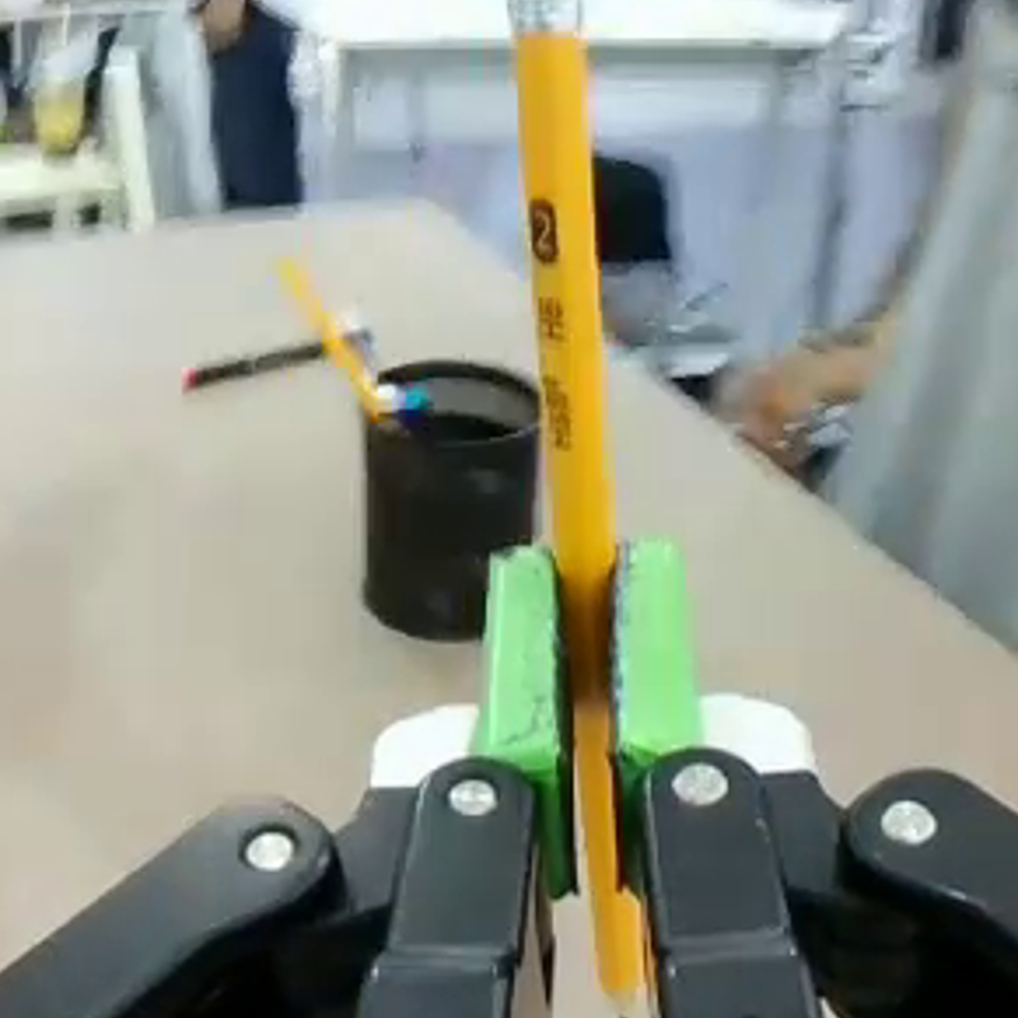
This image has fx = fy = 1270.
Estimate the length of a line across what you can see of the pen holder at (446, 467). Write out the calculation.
Actual span ≈ 12.3 cm
Opposite edges: (451, 362), (451, 638)
Apparent span = 638 - 362 = 276 px
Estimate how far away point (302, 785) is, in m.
0.44
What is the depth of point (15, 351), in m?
0.76
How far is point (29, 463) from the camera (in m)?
0.63
